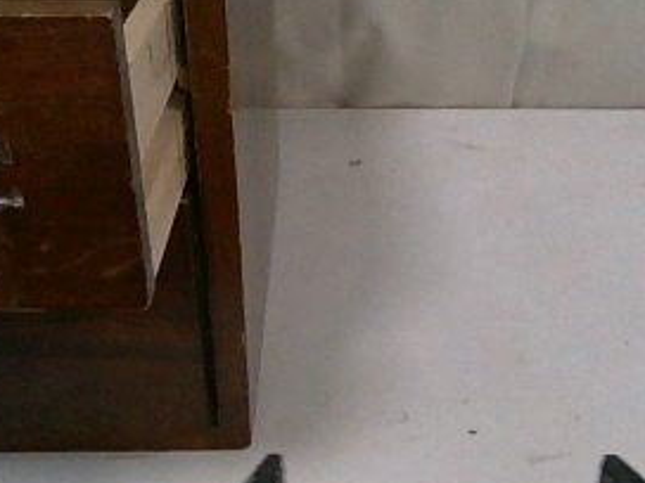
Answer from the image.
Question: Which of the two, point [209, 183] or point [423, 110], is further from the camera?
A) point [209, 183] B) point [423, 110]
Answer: B

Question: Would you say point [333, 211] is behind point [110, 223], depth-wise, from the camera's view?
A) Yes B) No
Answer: A

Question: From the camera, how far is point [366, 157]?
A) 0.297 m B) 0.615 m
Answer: B

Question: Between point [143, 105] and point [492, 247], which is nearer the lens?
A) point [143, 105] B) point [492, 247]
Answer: A

